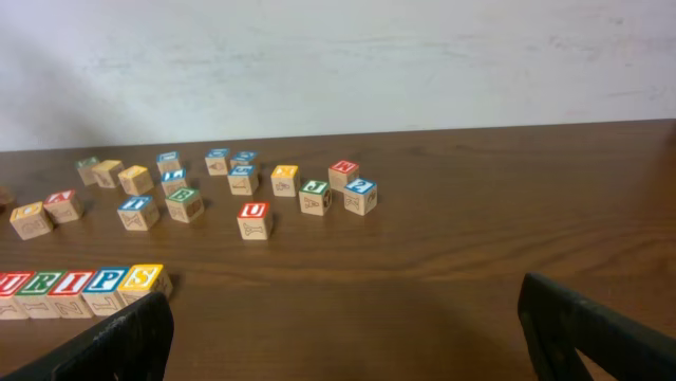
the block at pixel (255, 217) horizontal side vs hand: Left
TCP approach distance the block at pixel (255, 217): 251 mm
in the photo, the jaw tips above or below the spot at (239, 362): Above
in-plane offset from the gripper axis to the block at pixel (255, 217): Left by 87 mm / down by 110 mm
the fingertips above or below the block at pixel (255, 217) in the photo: Below
